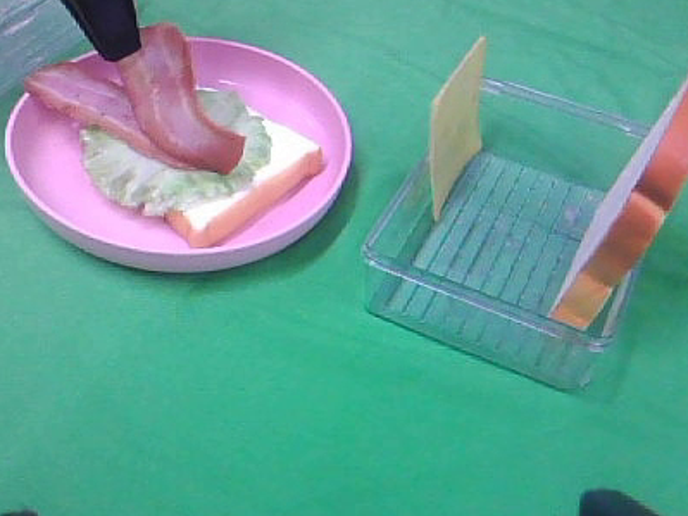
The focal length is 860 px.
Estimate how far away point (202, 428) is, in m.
0.418
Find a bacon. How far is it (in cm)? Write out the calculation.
Pixel: (159, 83)
Edges: (141, 46), (214, 170)
Size in pixels = √((214 − 141)² + (170 − 46)²) = 144 px
Actual size ≈ 8.4 cm
Depth = focal length × actual size ÷ size in pixels = 860 × 8.4 ÷ 144 = 50.2 cm
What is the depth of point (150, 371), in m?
0.439
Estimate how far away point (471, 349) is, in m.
0.456
